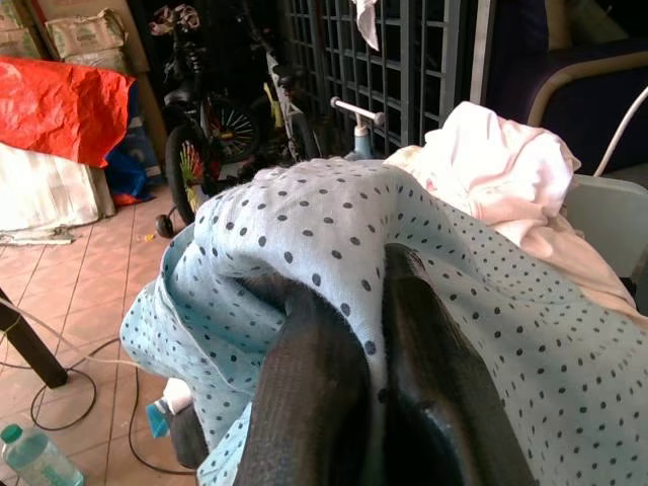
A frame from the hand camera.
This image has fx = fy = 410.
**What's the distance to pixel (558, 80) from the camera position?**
124.3 cm.

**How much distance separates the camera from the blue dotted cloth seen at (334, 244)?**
Roughly 6.6 cm.

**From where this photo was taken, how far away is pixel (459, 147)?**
It's 42.6 cm away.

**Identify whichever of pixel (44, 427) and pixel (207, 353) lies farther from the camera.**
Farther: pixel (44, 427)

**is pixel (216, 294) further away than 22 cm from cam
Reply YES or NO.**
NO.

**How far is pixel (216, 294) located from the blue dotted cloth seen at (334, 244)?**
Straight line: 4.1 cm.

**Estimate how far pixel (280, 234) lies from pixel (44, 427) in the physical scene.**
Approximately 122.5 cm.

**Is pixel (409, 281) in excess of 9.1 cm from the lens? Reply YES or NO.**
NO.

